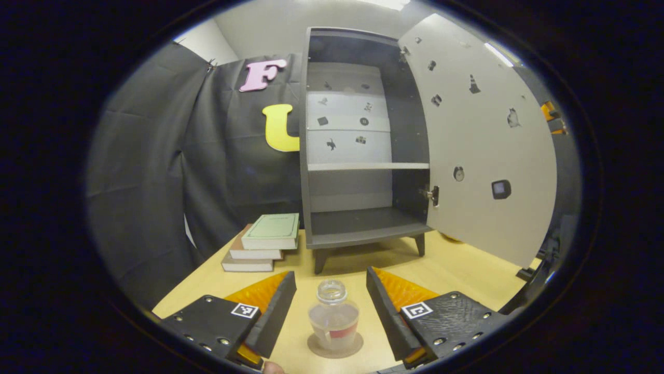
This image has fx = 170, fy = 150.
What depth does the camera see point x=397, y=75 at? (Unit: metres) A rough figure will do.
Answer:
0.50 m
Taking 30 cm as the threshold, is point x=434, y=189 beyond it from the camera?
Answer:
yes
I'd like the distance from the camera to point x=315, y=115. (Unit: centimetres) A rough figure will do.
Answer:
65 cm
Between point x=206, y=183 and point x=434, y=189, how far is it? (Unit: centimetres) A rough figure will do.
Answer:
106 cm
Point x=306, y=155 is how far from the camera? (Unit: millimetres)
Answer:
361 mm
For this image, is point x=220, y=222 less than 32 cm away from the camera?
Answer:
no
